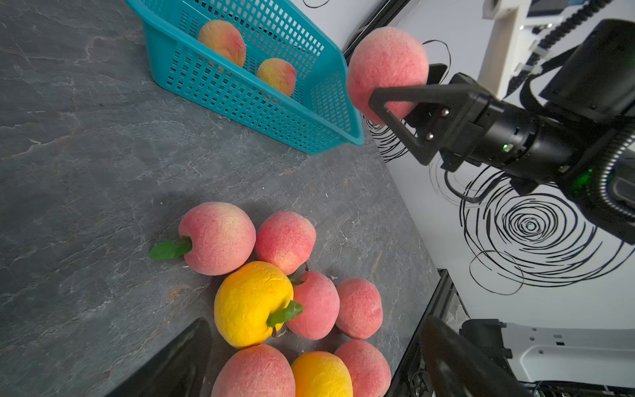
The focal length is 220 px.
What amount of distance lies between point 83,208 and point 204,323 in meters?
0.210

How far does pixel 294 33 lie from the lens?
17.92 inches

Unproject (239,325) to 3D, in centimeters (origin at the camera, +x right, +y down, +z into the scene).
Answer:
(-6.9, 10.6, 20.2)

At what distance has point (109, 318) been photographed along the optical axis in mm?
190

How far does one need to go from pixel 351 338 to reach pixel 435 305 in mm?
337

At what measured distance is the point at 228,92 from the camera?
0.978ft

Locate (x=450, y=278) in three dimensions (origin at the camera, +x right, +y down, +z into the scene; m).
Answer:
(0.426, 0.228, 0.698)

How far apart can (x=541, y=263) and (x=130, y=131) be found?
2.867 feet

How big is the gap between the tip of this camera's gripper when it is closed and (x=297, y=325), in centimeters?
18.4

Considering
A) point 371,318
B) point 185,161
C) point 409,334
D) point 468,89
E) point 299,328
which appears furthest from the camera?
point 409,334

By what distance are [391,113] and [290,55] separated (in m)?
0.374

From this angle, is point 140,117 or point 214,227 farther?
point 140,117

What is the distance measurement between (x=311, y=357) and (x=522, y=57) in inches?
12.99

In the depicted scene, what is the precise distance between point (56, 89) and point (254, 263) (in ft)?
0.855

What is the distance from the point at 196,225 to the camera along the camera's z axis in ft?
0.695

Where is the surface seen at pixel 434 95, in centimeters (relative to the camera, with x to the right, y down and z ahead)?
(9.9, -8.2, 18.4)

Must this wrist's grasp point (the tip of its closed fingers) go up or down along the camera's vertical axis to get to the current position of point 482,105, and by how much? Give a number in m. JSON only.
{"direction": "up", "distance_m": 0.121}

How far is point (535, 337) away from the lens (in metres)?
0.341

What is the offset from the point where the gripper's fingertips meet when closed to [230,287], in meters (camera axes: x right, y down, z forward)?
(-0.083, 0.028, 0.120)

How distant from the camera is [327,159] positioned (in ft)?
1.640

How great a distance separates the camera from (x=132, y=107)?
0.266 metres

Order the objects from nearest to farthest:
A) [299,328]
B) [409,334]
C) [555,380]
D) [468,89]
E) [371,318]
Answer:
1. [468,89]
2. [299,328]
3. [371,318]
4. [555,380]
5. [409,334]

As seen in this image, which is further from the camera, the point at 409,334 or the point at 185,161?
the point at 409,334

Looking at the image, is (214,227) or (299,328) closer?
(214,227)

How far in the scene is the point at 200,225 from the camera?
0.692 feet

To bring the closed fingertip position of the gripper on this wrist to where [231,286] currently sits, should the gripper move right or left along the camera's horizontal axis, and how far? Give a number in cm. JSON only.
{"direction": "left", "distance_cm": 8.2}

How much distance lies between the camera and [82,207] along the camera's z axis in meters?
0.205
